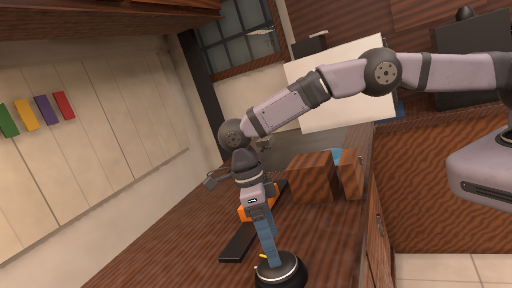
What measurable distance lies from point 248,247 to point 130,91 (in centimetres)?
165.2

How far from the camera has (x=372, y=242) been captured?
1178mm

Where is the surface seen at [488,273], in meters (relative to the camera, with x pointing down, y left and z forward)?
(0.704, -1.265, 1.586)

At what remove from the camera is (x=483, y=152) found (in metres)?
0.590

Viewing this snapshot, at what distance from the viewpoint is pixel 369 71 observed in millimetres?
526

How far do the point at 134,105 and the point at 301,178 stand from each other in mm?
1564

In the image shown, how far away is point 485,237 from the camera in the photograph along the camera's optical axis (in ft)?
5.499

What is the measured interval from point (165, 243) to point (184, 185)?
4.745 ft

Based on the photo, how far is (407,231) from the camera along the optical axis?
6.041 ft

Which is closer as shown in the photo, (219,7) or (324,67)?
(324,67)

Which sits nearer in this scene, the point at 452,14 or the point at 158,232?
the point at 158,232

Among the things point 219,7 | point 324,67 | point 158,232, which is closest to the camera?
point 324,67

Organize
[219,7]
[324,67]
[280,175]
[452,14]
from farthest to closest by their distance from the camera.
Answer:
[219,7], [452,14], [280,175], [324,67]

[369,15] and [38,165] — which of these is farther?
[369,15]

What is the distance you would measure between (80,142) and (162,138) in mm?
654

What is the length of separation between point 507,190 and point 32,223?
1.817 m

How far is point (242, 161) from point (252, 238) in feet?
1.347

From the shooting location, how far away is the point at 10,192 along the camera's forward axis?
1.375 metres

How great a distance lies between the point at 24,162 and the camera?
1445 millimetres

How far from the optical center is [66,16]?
1220 mm

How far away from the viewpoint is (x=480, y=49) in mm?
1448

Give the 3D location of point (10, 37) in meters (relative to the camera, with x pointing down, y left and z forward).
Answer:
(-0.457, 1.053, 1.250)

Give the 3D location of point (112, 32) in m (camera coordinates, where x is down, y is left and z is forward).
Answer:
(-0.645, 0.831, 1.687)
